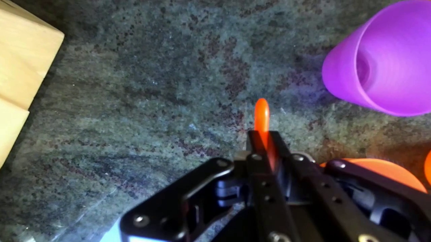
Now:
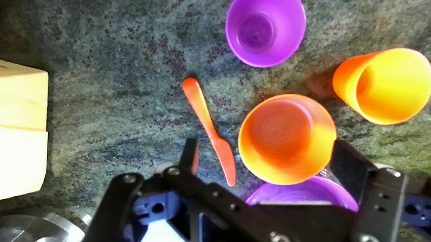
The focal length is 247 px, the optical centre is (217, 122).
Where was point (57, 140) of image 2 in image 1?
[37, 126]
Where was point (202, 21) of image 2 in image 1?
[287, 36]
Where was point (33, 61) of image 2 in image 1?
[51, 15]
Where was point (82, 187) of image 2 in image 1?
[44, 202]
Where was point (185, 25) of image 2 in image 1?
[264, 35]
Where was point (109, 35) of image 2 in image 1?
[165, 15]
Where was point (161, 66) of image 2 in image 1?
[216, 75]
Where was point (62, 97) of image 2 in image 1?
[70, 73]
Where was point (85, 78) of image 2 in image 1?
[111, 58]
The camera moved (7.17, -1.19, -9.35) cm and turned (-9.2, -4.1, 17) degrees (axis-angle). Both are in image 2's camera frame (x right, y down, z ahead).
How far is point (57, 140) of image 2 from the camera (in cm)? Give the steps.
In image 1: (37, 126)
Lens distortion: small
Without the rotation = (37, 126) rotated by (9.2, 4.1, -17) degrees = (66, 135)
Parallax in x = 66 - 57 = 9 px, too small to triangulate
Estimated depth ≈ 37.0 cm
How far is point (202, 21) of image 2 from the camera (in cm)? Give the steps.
In image 1: (287, 36)
Lens distortion: small
Without the rotation = (287, 36) rotated by (9.2, 4.1, -17) degrees = (275, -35)
Parallax in x = 275 - 202 = 73 px
Pixels from centre = 275 - 217 = 58 px
Depth = (focal length · move right - pixels from centre · move ahead) / parallax = (247 · 7.17 - 58 · (-9.35)) / 73 = (1770.99 - (-542.3)) / 73 = 2313.29 / 73 = 31.7 cm
